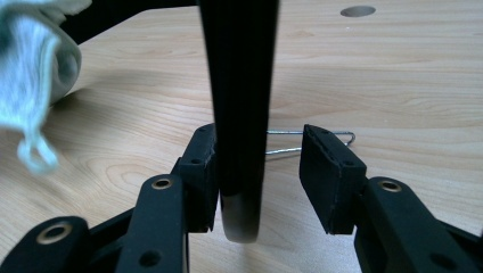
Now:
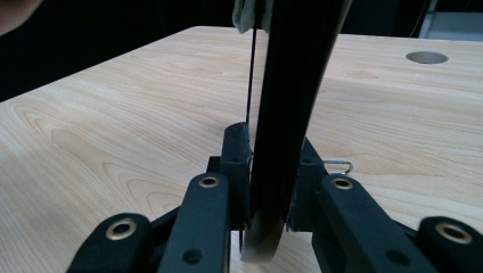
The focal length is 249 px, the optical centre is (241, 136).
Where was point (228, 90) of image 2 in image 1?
[178, 67]
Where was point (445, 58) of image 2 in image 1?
[373, 10]
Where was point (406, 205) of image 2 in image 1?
hidden
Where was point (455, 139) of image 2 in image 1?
[373, 77]
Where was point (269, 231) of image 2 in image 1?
on the gripper
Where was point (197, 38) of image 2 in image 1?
[146, 22]
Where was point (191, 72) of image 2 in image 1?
[142, 55]
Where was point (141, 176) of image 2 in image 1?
[99, 155]
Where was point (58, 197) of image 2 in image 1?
[20, 186]
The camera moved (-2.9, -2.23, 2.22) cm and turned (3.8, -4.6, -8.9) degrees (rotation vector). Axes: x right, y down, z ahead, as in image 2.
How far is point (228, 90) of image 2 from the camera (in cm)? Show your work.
In image 1: (178, 67)
Lens distortion: small
Corrected for the turn = (178, 67) rotated by (-3.8, 4.6, 8.9) degrees = (209, 78)
Parallax in x = 209 - 228 = -19 px
Pixels from centre = 209 - 241 = -32 px
Depth = (focal length × move right - pixels from centre × move ahead) / parallax = (249 × (-2.9) - (-32) × 2.22) / (-19) = (-722.1 - (-71.04)) / (-19) = -651.06 / (-19) = 34.3 cm
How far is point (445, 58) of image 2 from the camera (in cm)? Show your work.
In image 1: (373, 10)
Lens distortion: small
Corrected for the turn = (373, 10) rotated by (-3.8, 4.6, 8.9) degrees = (413, 48)
Parallax in x = 413 - 445 = -32 px
Pixels from centre = 413 - 241 = 172 px
Depth = (focal length × move right - pixels from centre × move ahead) / parallax = (249 × (-2.9) - 172 × 2.22) / (-32) = (-722.1 - 381.84) / (-32) = -1103.94 / (-32) = 34.5 cm
